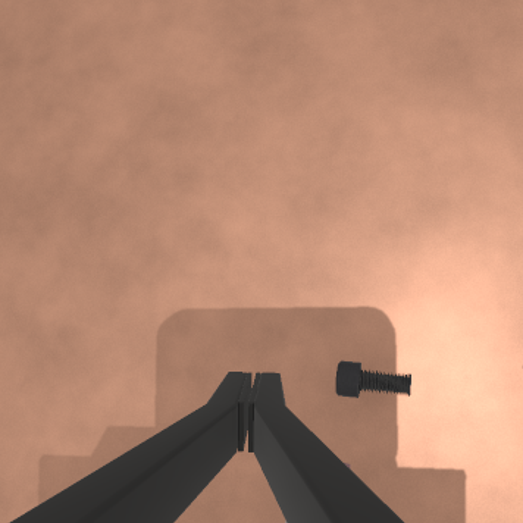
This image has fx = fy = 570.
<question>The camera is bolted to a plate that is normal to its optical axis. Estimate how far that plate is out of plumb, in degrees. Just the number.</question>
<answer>71</answer>
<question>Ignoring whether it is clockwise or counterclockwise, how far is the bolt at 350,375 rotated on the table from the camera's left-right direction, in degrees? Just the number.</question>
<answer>7</answer>
